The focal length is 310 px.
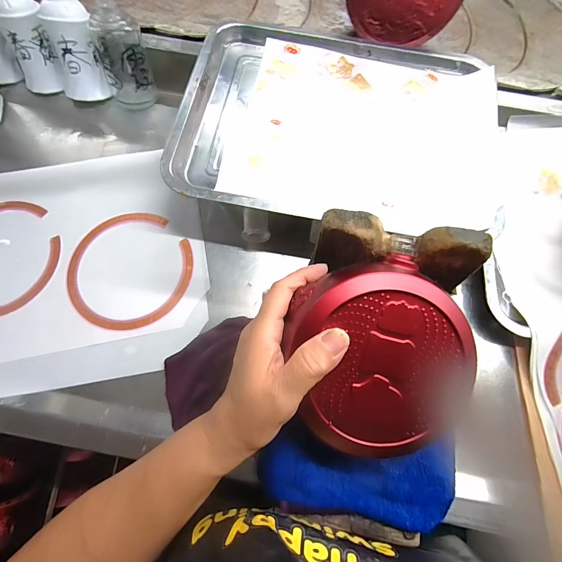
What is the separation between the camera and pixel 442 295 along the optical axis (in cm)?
21.2

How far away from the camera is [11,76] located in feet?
1.360

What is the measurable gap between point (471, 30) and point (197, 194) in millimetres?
466

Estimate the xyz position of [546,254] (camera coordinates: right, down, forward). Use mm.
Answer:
(312, -32, 365)

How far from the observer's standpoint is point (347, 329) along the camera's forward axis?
20.9cm

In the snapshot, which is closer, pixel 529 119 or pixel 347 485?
pixel 347 485

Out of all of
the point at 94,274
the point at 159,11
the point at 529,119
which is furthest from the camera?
the point at 159,11

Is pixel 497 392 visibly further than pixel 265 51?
No

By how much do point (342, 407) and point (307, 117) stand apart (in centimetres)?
32.4

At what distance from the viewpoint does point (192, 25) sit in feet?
1.405

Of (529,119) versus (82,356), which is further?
(529,119)

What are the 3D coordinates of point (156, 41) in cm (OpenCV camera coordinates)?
(-16.3, -31.3, 40.5)

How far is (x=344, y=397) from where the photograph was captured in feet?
0.700

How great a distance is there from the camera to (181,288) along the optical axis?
0.349 meters

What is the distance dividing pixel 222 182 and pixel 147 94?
218 mm

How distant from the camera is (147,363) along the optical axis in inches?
12.75

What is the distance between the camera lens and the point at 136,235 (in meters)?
0.363

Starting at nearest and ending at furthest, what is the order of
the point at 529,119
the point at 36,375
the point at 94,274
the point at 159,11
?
the point at 36,375 → the point at 94,274 → the point at 529,119 → the point at 159,11

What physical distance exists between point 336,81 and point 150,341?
37.4 cm

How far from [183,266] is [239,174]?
0.122 meters

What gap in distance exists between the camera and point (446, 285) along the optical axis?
259 mm

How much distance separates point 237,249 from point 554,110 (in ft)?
1.433

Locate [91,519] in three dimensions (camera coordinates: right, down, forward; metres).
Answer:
(-0.136, 0.171, 0.223)
